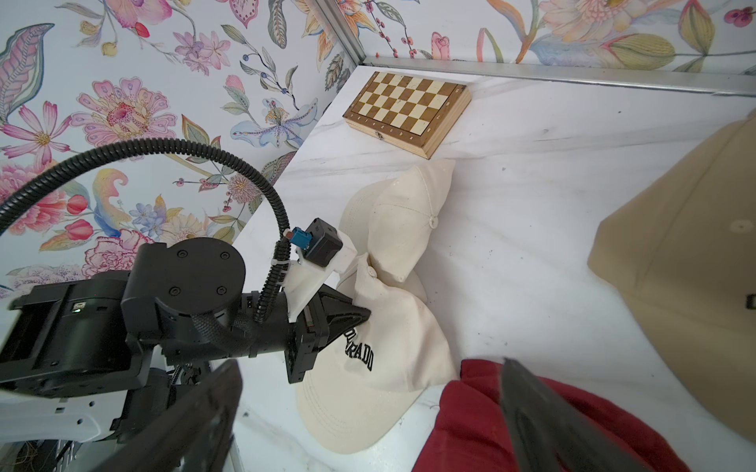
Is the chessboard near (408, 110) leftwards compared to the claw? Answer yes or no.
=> No
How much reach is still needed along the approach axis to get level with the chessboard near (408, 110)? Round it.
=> 44 cm
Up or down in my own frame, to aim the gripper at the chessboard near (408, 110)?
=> Up
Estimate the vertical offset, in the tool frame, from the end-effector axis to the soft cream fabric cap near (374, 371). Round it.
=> 18 cm down
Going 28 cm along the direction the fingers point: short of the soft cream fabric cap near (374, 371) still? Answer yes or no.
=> No
